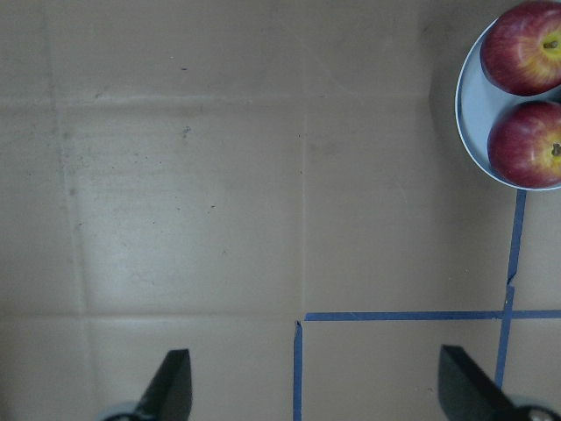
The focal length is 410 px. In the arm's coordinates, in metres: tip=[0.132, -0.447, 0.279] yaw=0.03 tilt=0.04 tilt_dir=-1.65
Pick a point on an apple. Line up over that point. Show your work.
Apple: at (524, 136)
Spot straight below the gripper: (295, 226)
Error right in the picture ≈ 0.201 m
Error up in the picture ≈ 0.088 m
Picture right, in the arm's axes = (cos(yaw), sin(yaw)) = (cos(0.03), sin(0.03)) = (1.000, 0.030)
Picture up, in the arm's axes = (-sin(yaw), cos(yaw)) = (-0.030, 1.000)
Move = error right × picture right + error up × picture up = 0.201 × (1.000, 0.030) + 0.088 × (-0.030, 1.000) = (0.198, 0.094) m
Target = tip + move = (0.132, -0.447) + (0.198, 0.094) = (0.330, -0.353) m
Distance to move = √(0.198² + 0.094²) = 0.219 m
Lined up already (within 0.02 m)? 0.219 ≥ 0.02, so no
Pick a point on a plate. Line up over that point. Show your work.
Plate: at (479, 101)
Spot straight below the gripper: (295, 226)
Error right in the picture ≈ 0.185 m
Error up in the picture ≈ 0.125 m
Picture right, in the arm's axes = (cos(yaw), sin(yaw)) = (cos(0.03), sin(0.03)) = (1.000, 0.030)
Picture up, in the arm's axes = (-sin(yaw), cos(yaw)) = (-0.030, 1.000)
Move = error right × picture right + error up × picture up = 0.185 × (1.000, 0.030) + 0.125 × (-0.030, 1.000) = (0.181, 0.131) m
Target = tip + move = (0.132, -0.447) + (0.181, 0.131) = (0.313, -0.316) m
Distance to move = √(0.181² + 0.131²) = 0.223 m
Lined up already (within 0.02 m)? 0.223 ≥ 0.02, so no
